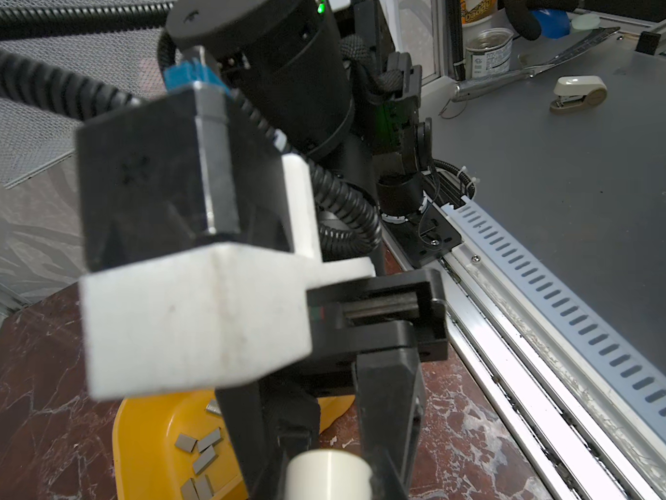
(1) If the gripper needs to retreat from the staples seen at [203, 462], does it go right or left from the camera's viewpoint?
Solution: right
(2) To set a cup down right next to the staples seen at [203, 462], which side of the image should it go on, left or right?
Solution: left
